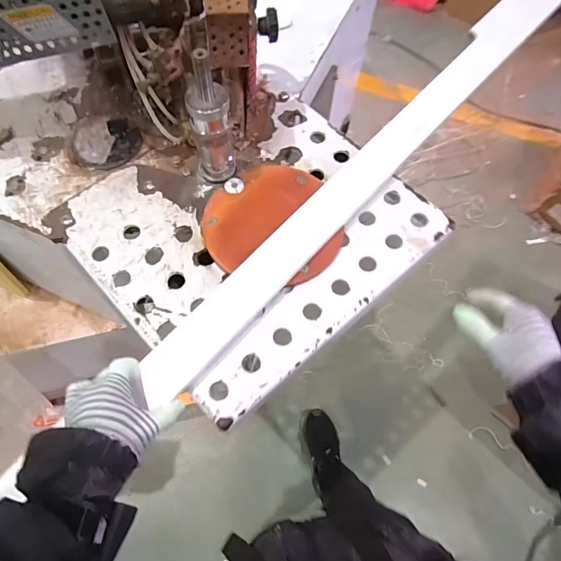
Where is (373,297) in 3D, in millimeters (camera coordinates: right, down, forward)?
(122, 27, 544)

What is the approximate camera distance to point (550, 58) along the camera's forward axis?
1835 mm

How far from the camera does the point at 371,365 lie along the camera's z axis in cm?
137.1

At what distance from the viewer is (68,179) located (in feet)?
2.074

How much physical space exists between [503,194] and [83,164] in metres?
1.589

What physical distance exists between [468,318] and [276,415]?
0.915 metres

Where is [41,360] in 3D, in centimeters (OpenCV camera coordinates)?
(-53.8, 18.4, 87.5)

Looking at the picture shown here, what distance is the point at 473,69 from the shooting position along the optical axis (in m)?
0.703

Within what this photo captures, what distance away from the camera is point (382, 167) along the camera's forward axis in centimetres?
62.6

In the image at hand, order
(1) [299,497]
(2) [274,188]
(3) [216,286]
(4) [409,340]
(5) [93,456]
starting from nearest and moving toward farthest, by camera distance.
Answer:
(5) [93,456]
(3) [216,286]
(2) [274,188]
(1) [299,497]
(4) [409,340]

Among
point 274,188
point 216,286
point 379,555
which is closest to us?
point 379,555

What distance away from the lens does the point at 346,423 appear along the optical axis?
1286mm

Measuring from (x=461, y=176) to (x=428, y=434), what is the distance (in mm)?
1022

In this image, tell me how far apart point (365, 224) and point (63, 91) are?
0.554 m

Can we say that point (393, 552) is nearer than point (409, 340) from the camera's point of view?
Yes

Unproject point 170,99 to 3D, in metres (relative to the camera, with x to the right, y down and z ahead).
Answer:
(-0.166, -0.262, 0.642)

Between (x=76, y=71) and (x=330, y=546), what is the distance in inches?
32.92

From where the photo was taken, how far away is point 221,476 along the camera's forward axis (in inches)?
46.51

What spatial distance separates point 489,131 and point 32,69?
1707 millimetres

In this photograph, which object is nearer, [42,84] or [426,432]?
[42,84]

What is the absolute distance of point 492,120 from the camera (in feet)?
6.000

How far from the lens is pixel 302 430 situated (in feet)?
4.157

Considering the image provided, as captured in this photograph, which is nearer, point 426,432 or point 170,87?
point 170,87
